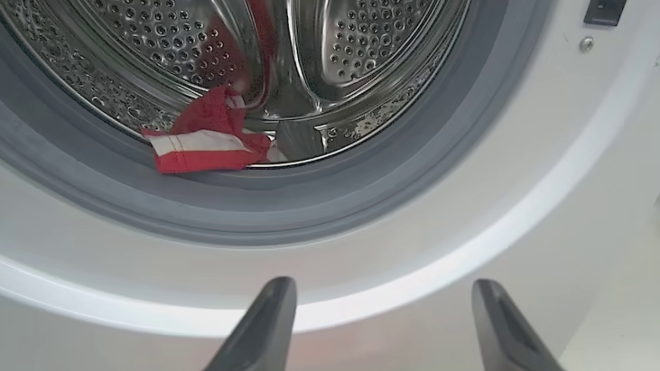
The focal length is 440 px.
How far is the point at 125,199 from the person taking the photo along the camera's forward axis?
10.49 inches

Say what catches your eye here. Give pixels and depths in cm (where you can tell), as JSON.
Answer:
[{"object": "grey gasket", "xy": [501, 82], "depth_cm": 23.5}, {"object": "drum", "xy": [176, 11]}]

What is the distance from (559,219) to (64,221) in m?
0.31

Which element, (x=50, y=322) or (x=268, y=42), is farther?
(x=268, y=42)

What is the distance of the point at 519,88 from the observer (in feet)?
0.79

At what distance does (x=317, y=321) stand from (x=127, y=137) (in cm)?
18.0

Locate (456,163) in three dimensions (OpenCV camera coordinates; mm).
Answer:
(79, -13, 269)

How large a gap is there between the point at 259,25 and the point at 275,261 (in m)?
0.35

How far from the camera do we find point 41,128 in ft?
0.81

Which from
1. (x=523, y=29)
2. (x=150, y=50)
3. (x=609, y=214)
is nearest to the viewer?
(x=523, y=29)

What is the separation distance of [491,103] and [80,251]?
26.1cm

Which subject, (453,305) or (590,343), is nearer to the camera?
(453,305)

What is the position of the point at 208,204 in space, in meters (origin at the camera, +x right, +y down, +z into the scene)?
(-0.074, 0.013, 0.285)

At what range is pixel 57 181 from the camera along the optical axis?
25.1 cm

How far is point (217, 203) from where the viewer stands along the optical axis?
11.37 inches

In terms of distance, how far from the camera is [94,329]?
30.1cm

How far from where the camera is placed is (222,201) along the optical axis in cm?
29.1

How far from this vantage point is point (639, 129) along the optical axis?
0.24 metres
